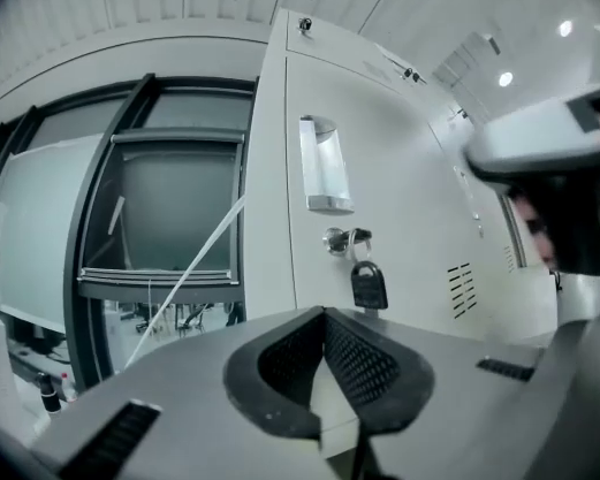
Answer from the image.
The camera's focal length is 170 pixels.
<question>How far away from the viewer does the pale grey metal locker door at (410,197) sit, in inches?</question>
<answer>Somewhere near 6.7 in.</answer>
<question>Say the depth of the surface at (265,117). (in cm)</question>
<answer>Roughly 14.2 cm.</answer>
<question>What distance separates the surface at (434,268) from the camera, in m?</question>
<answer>Its depth is about 0.161 m.</answer>
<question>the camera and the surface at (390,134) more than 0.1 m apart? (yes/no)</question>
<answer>Yes.</answer>
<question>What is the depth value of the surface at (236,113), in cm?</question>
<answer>Estimated at 111.1 cm.</answer>
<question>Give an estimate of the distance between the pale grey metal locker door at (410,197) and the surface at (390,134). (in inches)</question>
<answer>Close to 3.8 in.</answer>
